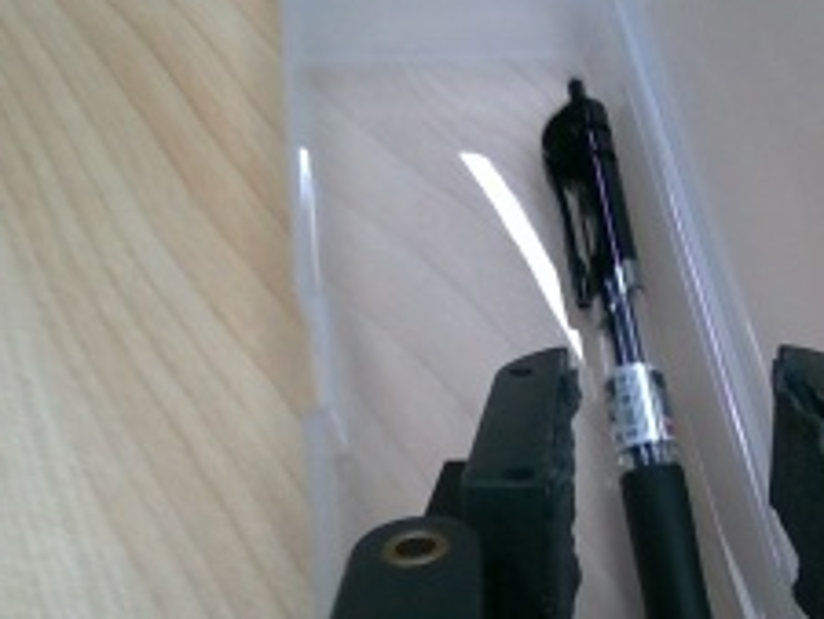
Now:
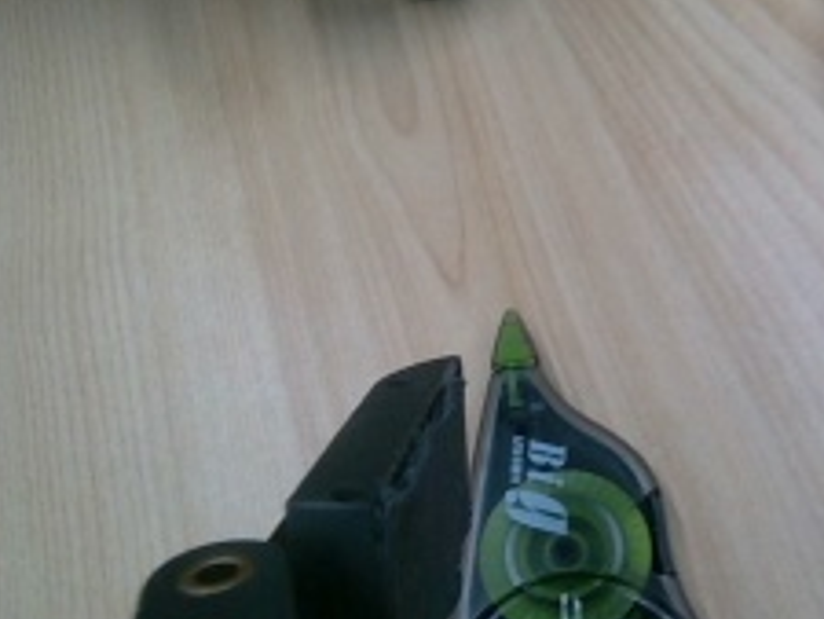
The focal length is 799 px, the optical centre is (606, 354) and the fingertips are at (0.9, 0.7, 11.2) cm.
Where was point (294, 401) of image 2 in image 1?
out of view
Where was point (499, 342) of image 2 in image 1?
out of view
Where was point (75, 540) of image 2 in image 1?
out of view
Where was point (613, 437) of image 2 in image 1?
out of view
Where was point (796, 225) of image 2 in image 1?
[81, 27]
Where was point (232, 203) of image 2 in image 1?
out of view
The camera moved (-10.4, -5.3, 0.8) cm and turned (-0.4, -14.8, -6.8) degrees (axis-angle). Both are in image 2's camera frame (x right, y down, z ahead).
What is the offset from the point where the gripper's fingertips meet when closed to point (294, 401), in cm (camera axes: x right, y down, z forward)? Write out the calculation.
In image 1: out of view, so can't triangulate
Depth by eye ≈ 17.0 cm
Right of the camera = (x − centre x) × depth / focal length = (294 − 606) × 17.0 / 799 = -6.6 cm
Down from the camera = (y − centre y) × depth / focal length = (401 − 354) × 17.0 / 799 = 1.0 cm
Offset = (right, down, depth) − fingertips = (-6.6, 1.0, 17.0) − (0.9, 0.7, 11.2) = (-7.5, 0.3, 5.8) cm
Between the fingers? no
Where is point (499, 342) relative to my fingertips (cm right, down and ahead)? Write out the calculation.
In image 1: out of view, so can't triangulate
Depth by eye ≈ 16.3 cm
Right of the camera = (x − centre x) × depth / focal length = (499 − 606) × 16.3 / 799 = -2.2 cm
Down from the camera = (y − centre y) × depth / focal length = (342 − 354) × 16.3 / 799 = -0.2 cm
Offset = (right, down, depth) − fingertips = (-2.2, -0.2, 16.3) − (0.9, 0.7, 11.2) = (-3.1, -0.9, 5.1) cm
Between the fingers? no
